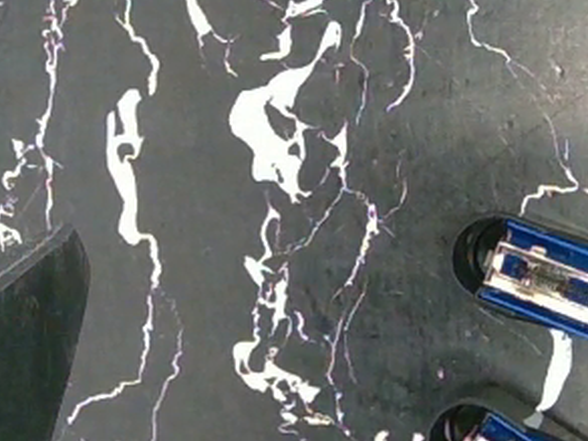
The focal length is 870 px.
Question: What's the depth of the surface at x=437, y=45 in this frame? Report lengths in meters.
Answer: 0.266

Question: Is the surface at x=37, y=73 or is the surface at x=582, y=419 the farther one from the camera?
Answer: surface at x=37, y=73

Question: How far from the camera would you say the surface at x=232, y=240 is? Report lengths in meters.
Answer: 0.292

